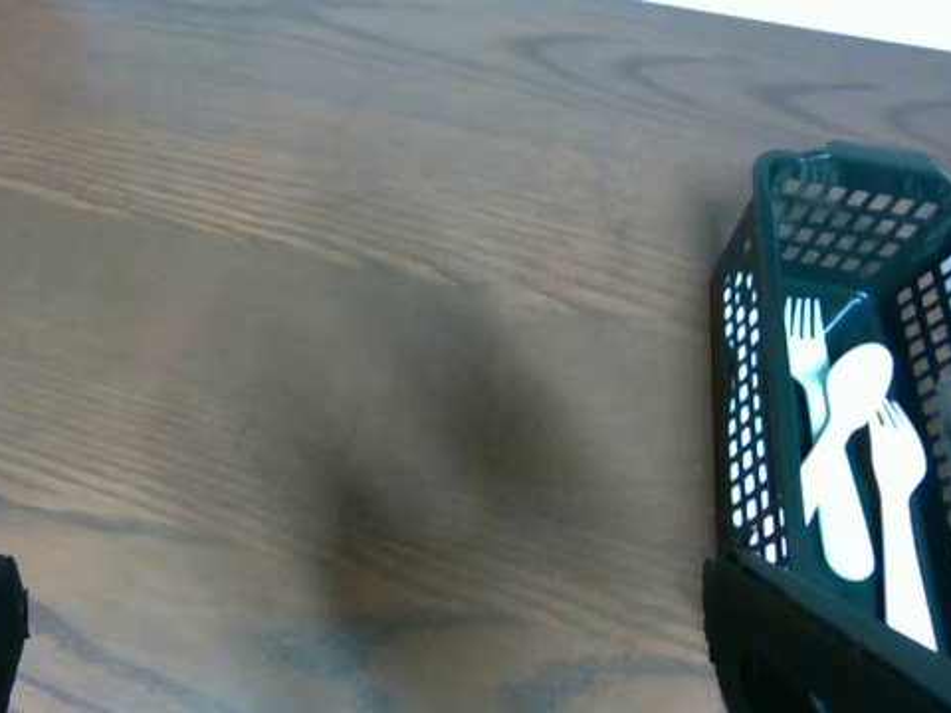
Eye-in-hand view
Is the black basket at (x=874, y=236) positioned less than 10 inches from the arm's fingertips? Yes or no?
Answer: no
Could you estimate how far the white spoon at (x=856, y=385) is from the fingertips of the gripper? (Unit: inches)
Answer: It's 14 inches.
Along the approach axis only, how far from the fingertips to the fork at (x=892, y=434)? (Unit: inches)
Answer: Something like 8 inches.
The fork at (x=892, y=434) sits on which side of the fingers, left or right?
Answer: Right, judging by the image.
